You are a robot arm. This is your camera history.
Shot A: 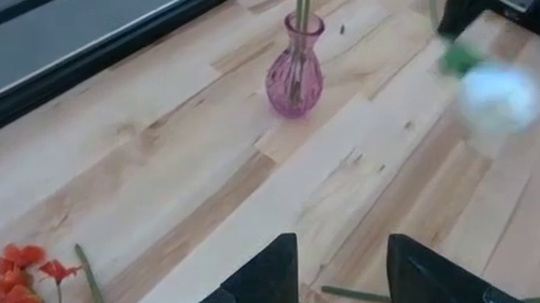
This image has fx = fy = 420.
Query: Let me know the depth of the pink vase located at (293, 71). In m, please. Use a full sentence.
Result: The camera depth at the pink vase located at (293, 71) is 0.419 m.
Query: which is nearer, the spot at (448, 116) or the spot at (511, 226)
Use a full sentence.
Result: Of the spot at (448, 116) and the spot at (511, 226), the lower depth value goes to the spot at (511, 226).
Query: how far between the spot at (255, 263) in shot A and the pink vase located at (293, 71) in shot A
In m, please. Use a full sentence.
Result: From the spot at (255, 263) in shot A to the pink vase located at (293, 71) in shot A it is 0.350 m.
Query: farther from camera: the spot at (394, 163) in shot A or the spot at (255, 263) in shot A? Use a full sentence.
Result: Depth comparison of the spot at (394, 163) in shot A and the spot at (255, 263) in shot A: the farther is the spot at (394, 163) in shot A.
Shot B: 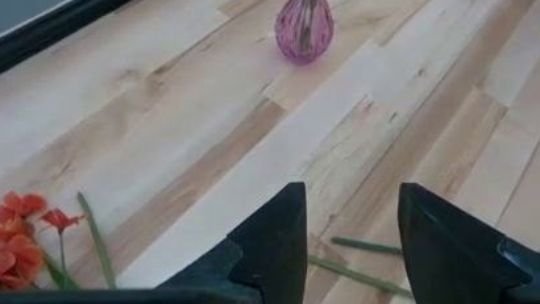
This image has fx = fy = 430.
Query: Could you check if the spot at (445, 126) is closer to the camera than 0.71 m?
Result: Yes
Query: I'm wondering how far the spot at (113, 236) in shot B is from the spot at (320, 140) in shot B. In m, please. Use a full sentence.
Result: The straight-line distance between the spot at (320, 140) in shot B and the spot at (113, 236) in shot B is 0.197 m.
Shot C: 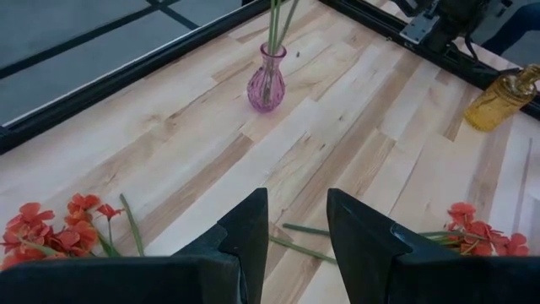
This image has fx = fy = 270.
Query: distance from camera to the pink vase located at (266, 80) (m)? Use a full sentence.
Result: The camera sees the pink vase located at (266, 80) at a depth of 0.413 m.
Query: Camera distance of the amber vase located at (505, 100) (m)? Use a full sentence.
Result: The camera is separated from the amber vase located at (505, 100) by 0.479 m.
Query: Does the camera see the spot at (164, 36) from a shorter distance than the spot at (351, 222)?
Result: No
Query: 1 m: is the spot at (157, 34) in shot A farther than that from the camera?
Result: No
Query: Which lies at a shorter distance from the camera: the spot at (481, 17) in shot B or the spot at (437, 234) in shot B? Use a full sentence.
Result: Between the spot at (437, 234) in shot B and the spot at (481, 17) in shot B, the nearer to the camera turns out to be the spot at (437, 234) in shot B.
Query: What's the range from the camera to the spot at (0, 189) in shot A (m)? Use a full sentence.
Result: In camera coordinates, the spot at (0, 189) in shot A has a depth of 0.385 m.
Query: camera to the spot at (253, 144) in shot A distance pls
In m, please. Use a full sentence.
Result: From where the picture was taken, the spot at (253, 144) in shot A is about 0.441 m away.
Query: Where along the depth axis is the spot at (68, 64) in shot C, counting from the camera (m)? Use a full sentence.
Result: The distance from the camera to the spot at (68, 64) in shot C is 1.562 m.
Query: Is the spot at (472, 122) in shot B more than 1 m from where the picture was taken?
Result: No
